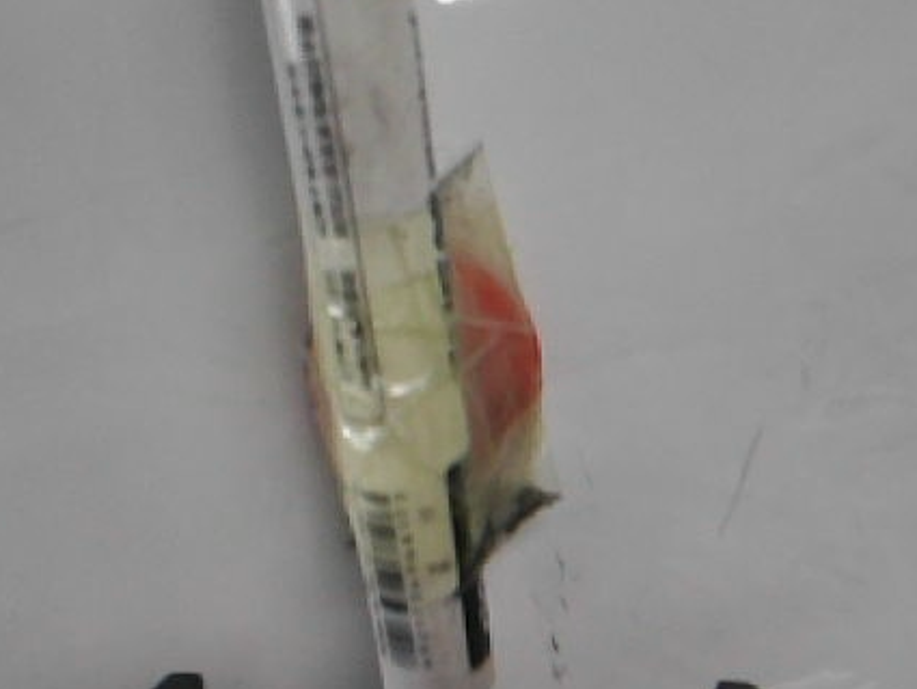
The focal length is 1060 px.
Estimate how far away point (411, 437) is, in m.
0.115
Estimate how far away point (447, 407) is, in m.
0.116
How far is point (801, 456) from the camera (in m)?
0.151
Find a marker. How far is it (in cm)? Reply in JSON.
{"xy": [341, 31], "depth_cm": 10.0}
